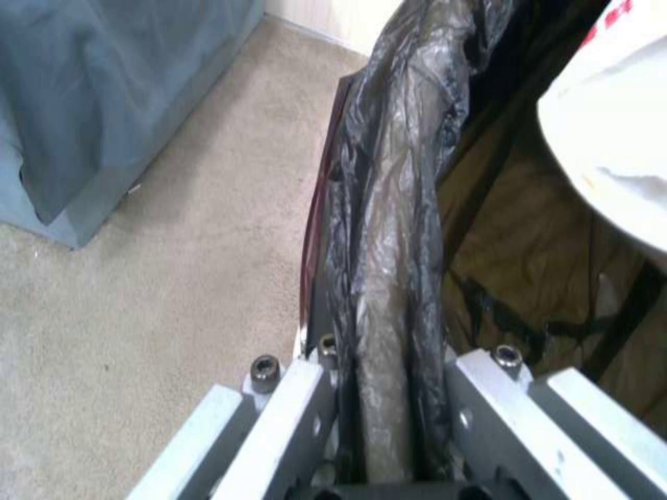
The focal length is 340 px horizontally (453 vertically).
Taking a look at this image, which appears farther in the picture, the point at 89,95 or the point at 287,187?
the point at 287,187

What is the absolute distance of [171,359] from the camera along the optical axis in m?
0.444

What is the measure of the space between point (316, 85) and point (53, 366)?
2.210ft

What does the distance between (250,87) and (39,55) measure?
0.510 meters

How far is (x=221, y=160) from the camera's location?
0.631 meters

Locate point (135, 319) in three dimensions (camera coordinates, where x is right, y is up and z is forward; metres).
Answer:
(-0.265, -0.065, 0.457)

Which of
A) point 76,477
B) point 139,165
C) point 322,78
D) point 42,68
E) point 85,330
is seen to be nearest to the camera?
point 42,68

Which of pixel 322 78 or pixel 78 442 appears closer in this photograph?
pixel 78 442

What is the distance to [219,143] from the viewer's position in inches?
25.77

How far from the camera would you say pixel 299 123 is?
2.439ft

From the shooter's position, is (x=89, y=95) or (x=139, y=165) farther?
(x=139, y=165)

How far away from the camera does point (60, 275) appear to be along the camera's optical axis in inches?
17.87

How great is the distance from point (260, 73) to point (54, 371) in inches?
24.32

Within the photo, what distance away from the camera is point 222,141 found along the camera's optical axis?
0.658m

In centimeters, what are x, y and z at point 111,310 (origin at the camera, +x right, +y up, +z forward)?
(-29.5, -5.5, 45.3)

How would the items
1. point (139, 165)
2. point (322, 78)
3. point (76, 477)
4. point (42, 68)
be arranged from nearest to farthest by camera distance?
1. point (42, 68)
2. point (76, 477)
3. point (139, 165)
4. point (322, 78)

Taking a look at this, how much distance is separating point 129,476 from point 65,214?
10.39 inches

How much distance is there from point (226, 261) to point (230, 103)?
319 mm

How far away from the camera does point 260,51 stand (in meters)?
0.865

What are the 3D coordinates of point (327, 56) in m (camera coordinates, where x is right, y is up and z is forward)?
(-0.013, 0.414, 0.940)

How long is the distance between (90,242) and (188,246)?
0.135 m

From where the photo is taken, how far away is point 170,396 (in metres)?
0.422

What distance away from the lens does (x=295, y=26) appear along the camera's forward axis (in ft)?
3.245
